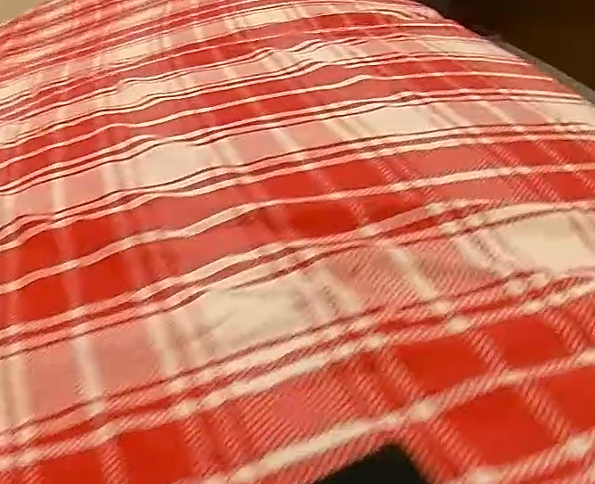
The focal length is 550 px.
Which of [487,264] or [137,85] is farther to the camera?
[137,85]

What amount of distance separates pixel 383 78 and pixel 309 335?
0.306m

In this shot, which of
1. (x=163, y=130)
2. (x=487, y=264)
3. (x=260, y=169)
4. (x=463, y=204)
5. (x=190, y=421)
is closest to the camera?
(x=190, y=421)

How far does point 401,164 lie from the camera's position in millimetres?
356

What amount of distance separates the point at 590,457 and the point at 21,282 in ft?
1.044

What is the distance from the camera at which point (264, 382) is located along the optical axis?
229 mm

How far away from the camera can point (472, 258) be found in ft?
0.903

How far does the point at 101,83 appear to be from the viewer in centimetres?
55.4

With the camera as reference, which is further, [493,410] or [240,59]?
[240,59]

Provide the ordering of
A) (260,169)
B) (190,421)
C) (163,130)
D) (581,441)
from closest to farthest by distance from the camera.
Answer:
(581,441), (190,421), (260,169), (163,130)

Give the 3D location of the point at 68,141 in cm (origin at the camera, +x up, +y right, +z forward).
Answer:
(9.7, -19.9, 44.6)

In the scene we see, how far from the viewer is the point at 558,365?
0.209 metres

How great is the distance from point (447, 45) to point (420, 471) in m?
0.503

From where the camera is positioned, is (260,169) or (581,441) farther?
(260,169)

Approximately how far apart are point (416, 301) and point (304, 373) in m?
0.065

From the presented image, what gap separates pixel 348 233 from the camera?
0.994 ft

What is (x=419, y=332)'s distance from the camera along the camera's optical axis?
238 millimetres

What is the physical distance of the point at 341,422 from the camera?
0.206 metres

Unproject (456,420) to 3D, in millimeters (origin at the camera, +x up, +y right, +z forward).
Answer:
(-68, 61, 196)

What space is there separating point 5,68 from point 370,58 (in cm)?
55.8

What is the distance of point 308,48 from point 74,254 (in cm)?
33.9

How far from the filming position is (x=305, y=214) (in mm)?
322

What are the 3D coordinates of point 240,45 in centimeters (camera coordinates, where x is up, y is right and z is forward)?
(22.0, -6.9, 58.0)
